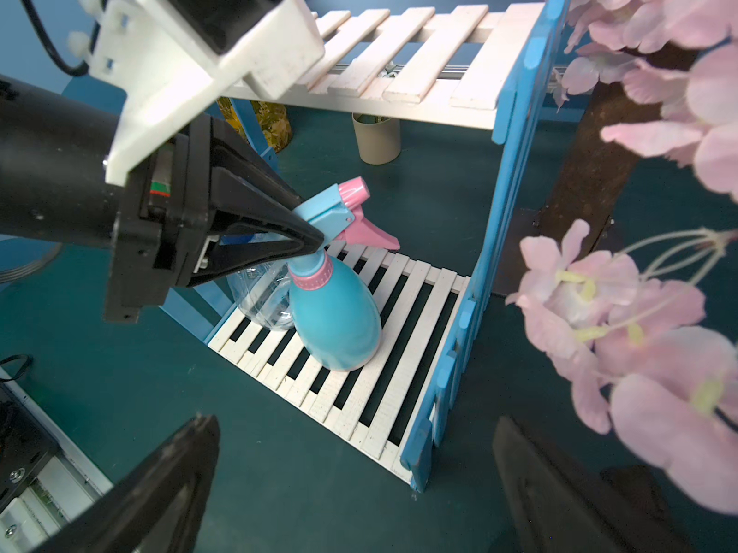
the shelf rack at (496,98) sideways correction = Right 0.06 m.
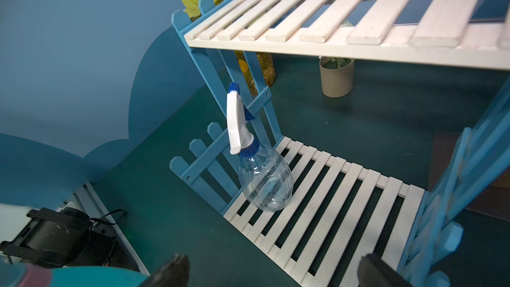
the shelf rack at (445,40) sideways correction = Right 0.08 m.
